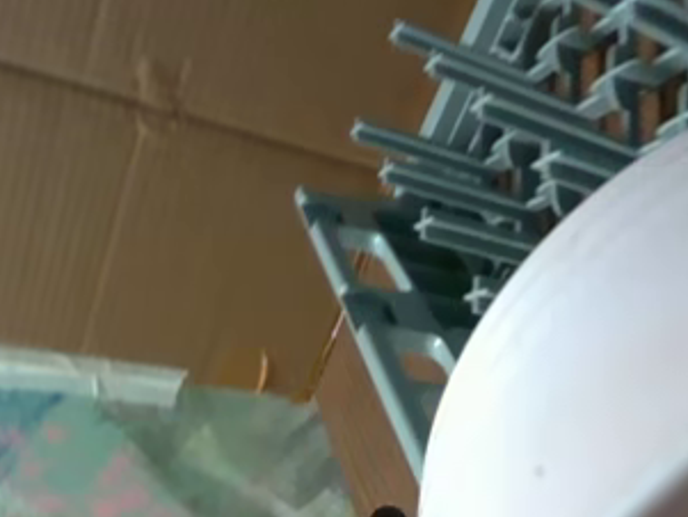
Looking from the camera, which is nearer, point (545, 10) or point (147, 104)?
point (545, 10)

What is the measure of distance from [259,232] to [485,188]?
22.9 cm

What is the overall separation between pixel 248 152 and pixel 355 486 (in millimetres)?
241

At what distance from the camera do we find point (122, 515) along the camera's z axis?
66.1cm

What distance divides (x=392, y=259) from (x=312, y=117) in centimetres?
16.8

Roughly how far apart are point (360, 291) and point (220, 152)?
0.211 metres

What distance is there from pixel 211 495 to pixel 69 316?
0.227 meters

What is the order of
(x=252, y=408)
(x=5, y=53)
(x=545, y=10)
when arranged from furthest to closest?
(x=252, y=408) → (x=5, y=53) → (x=545, y=10)

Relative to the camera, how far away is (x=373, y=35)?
492 mm

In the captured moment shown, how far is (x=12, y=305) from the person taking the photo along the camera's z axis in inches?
20.91

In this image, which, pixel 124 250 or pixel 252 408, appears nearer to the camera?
pixel 124 250

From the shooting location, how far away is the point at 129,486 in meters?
0.644

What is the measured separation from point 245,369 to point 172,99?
8.85 inches

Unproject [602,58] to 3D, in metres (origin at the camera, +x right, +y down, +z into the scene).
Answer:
(0.124, -0.096, 0.348)

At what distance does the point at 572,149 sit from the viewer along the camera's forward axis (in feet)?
1.027

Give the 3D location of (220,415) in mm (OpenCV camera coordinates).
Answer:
(-101, 131, 630)

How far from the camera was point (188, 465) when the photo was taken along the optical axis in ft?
2.129

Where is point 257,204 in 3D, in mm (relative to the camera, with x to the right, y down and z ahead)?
(-60, -37, 536)

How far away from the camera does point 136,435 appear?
62.0 cm

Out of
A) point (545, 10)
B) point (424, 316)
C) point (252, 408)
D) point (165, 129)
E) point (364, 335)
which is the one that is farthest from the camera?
point (252, 408)

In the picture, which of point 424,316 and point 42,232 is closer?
point 424,316

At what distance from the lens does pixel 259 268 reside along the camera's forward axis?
0.561 meters

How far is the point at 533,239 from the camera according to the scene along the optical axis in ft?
1.029
